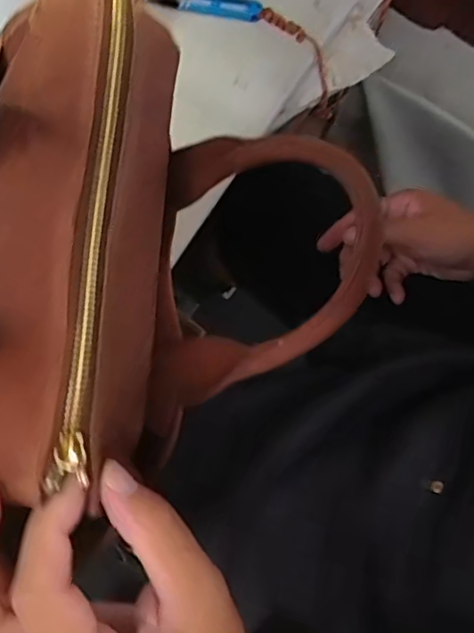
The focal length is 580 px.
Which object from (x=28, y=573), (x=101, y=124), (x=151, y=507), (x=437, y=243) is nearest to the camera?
(x=28, y=573)

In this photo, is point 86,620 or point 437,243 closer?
point 86,620

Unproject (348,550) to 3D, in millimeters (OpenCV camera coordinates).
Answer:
(90, 193, 486)

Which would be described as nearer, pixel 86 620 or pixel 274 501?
pixel 86 620

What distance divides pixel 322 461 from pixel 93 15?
37.6 cm

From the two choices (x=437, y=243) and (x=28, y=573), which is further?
(x=437, y=243)

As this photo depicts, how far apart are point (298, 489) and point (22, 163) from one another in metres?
0.35

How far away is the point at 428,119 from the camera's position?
2.792 ft

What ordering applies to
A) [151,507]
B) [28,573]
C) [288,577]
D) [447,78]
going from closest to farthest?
[28,573], [151,507], [288,577], [447,78]

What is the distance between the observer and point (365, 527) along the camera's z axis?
1.604 ft

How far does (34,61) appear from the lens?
27.1 cm

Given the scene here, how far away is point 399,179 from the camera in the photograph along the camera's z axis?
37.97 inches

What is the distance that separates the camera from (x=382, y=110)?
0.88 meters

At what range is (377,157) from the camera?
3.096 feet

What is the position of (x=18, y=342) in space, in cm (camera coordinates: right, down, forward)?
(-9.0, 1.1, 23.0)

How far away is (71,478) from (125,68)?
178 millimetres

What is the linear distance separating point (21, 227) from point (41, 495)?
117mm

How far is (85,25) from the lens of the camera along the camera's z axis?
0.861 feet

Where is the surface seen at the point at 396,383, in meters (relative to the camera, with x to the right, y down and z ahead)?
(0.134, 0.060, 0.524)

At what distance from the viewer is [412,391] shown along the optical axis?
51.8cm

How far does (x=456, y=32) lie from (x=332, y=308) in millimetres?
742

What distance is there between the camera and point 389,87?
0.83m

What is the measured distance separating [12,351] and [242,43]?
385 mm
